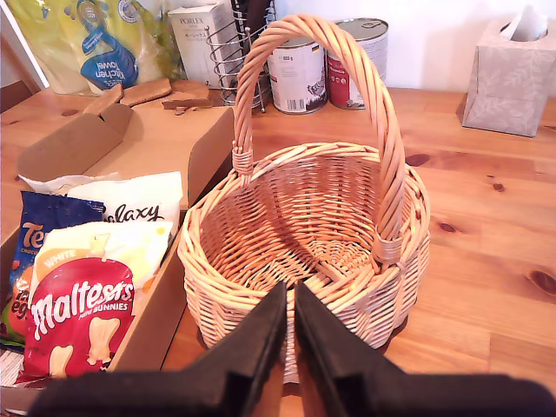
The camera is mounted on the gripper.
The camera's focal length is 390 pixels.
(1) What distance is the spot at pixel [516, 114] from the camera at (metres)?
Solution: 0.55 metres
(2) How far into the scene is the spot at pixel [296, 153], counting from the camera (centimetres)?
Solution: 38 centimetres
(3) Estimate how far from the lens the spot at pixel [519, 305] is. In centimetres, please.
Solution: 36 centimetres
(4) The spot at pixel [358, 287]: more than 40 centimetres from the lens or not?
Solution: no
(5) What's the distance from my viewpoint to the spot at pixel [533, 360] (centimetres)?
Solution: 32 centimetres
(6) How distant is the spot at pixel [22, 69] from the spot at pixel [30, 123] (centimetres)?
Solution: 23 centimetres
